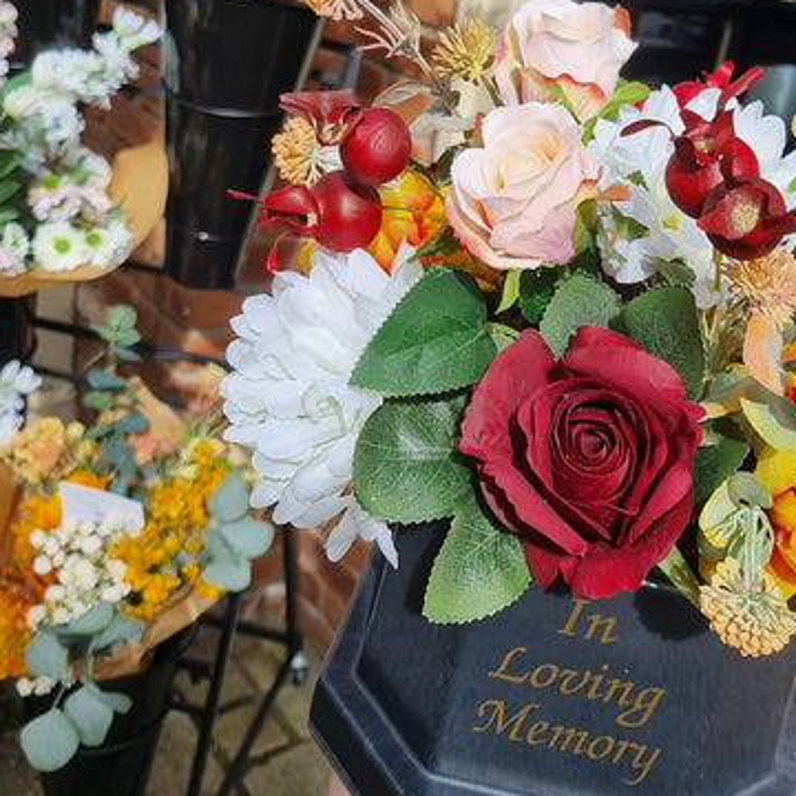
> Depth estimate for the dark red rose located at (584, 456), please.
In this image, the depth of the dark red rose located at (584, 456) is roughly 0.417 m.
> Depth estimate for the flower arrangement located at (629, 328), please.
In this image, the depth of the flower arrangement located at (629, 328) is roughly 0.448 m.
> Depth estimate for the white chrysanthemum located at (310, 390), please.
In this image, the depth of the white chrysanthemum located at (310, 390) is roughly 0.455 m.
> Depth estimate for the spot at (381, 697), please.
In this image, the depth of the spot at (381, 697) is roughly 0.536 m.
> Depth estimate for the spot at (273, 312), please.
In this image, the depth of the spot at (273, 312) is roughly 0.468 m.
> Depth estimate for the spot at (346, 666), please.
In this image, the depth of the spot at (346, 666) is roughly 0.563 m.
